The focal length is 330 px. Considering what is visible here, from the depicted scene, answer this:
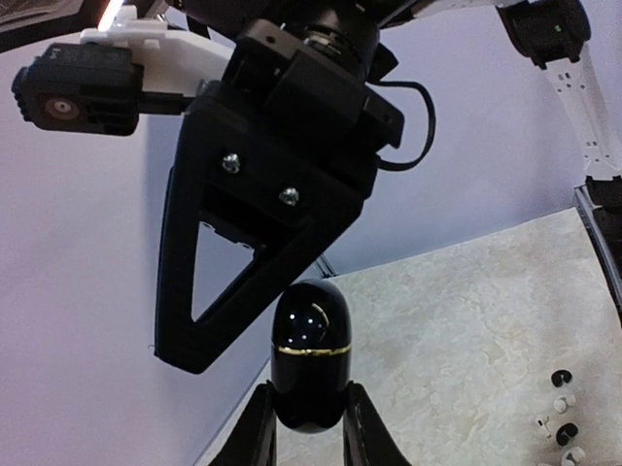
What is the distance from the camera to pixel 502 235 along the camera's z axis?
62.3 cm

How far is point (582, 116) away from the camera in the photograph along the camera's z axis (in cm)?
29.6

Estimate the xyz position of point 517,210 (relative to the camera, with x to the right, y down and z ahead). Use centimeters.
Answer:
(47.8, -4.2, 65.4)

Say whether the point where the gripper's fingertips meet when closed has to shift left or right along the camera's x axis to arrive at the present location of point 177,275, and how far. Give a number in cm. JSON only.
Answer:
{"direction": "left", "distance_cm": 3.7}

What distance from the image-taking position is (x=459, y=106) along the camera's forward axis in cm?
60.8

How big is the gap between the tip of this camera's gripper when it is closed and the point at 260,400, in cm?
1.9

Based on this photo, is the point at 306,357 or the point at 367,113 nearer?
the point at 306,357

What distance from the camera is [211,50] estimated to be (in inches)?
4.44

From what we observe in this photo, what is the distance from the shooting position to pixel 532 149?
574mm

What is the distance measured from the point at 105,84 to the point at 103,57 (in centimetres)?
1.1

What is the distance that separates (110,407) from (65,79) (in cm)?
60.0

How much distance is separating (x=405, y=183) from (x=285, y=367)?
0.73 meters

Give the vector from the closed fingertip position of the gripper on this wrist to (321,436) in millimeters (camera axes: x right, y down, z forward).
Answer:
(20, 277, 362)

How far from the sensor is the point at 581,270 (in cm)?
40.6

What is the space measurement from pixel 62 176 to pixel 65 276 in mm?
196

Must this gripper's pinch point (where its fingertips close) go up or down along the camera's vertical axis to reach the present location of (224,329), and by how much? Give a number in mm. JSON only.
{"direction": "up", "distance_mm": 23}

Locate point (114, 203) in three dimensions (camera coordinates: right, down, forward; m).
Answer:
(-0.396, -0.051, 0.596)

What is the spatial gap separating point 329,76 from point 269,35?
23 millimetres

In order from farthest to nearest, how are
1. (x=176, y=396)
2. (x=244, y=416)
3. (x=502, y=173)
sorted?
(x=502, y=173), (x=176, y=396), (x=244, y=416)

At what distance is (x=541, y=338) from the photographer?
0.37 meters

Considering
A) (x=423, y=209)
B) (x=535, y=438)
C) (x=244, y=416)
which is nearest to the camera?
(x=244, y=416)

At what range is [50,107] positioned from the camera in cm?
9.8

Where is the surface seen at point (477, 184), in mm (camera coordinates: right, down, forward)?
(380, -98, 675)

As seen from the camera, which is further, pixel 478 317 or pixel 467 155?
pixel 467 155

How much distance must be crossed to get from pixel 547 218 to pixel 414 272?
0.32 meters

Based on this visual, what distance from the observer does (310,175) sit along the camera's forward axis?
10.0 centimetres

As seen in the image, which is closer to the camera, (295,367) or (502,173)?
(295,367)
